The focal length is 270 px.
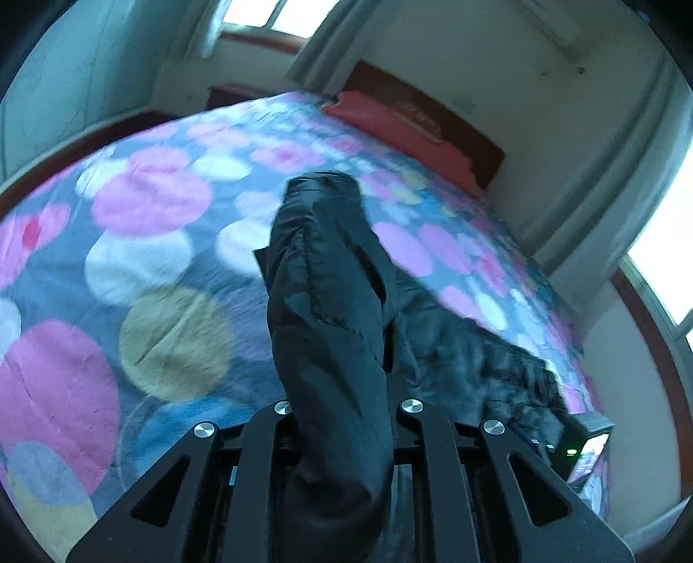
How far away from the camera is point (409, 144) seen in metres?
1.186

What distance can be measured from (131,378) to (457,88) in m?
2.028

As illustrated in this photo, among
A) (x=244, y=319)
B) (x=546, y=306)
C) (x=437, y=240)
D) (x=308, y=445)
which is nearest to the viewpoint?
(x=308, y=445)

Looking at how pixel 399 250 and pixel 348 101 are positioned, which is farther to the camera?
pixel 348 101

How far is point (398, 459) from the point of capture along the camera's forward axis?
0.224ft

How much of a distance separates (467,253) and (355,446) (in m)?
0.651

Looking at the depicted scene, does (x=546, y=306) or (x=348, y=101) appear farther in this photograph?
(x=348, y=101)

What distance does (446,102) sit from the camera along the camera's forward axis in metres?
1.364

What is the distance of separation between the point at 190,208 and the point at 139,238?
8.4 centimetres

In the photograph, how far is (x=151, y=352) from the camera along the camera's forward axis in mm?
162

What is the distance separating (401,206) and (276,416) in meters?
0.606

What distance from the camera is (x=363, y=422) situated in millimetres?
70

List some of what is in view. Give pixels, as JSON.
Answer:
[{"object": "jacket", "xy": [328, 277]}, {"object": "green light", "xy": [571, 452]}]

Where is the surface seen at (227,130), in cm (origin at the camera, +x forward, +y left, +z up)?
(48.1, 27.8, 36.4)

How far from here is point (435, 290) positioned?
43.5 cm

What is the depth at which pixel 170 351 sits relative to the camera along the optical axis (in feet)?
0.564

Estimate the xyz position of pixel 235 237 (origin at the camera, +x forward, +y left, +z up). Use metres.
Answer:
(0.283, 0.131, 0.059)

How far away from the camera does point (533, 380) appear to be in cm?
30.5
